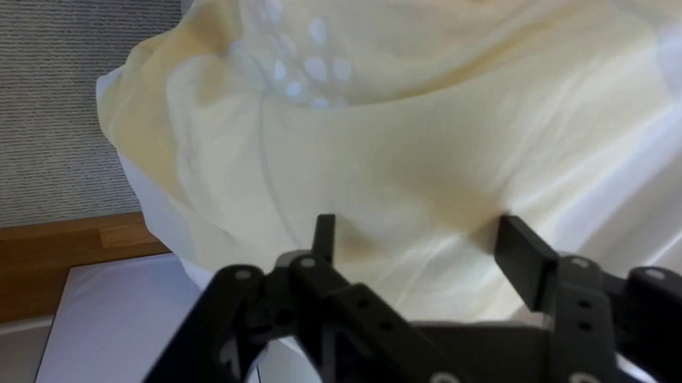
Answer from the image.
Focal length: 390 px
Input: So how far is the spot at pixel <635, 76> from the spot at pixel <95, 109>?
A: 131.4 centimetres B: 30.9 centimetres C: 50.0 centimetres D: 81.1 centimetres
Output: D
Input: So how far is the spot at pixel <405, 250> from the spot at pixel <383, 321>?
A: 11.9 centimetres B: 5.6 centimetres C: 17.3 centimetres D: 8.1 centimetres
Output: D
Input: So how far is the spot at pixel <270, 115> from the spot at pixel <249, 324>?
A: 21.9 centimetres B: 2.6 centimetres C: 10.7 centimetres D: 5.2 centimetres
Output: C
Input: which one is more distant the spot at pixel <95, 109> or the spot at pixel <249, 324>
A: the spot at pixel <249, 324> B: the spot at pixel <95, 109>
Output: B
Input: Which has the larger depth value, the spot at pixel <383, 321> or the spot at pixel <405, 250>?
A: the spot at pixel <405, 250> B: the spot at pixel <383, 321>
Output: A
